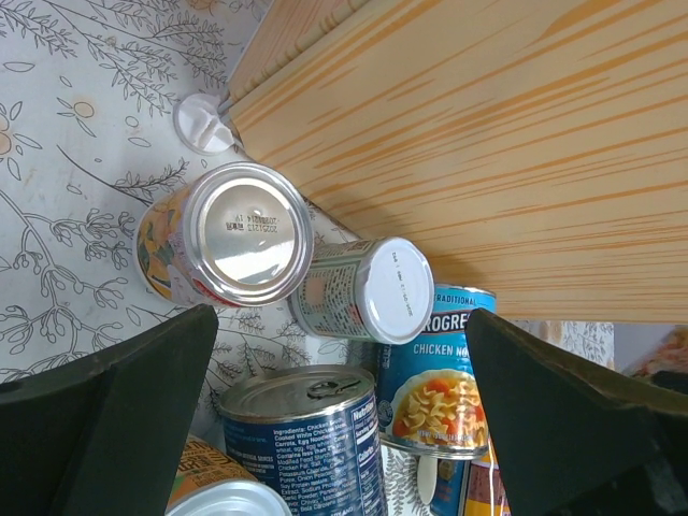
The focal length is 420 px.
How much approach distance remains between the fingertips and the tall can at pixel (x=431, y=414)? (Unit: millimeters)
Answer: 15 mm.
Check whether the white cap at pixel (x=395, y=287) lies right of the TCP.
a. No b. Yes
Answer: b. Yes
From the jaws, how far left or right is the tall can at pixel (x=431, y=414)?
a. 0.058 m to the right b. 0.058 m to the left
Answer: a. 0.058 m to the right
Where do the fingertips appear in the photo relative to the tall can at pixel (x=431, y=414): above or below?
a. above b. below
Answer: a. above
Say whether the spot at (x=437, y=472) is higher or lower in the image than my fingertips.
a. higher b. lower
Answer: b. lower
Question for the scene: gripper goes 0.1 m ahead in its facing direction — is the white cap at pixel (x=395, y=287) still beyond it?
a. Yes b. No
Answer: b. No
